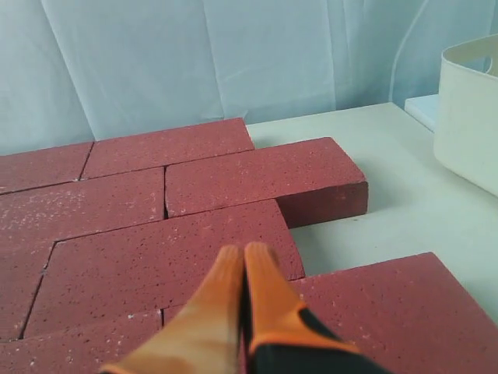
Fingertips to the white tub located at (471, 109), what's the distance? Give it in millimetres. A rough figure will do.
415
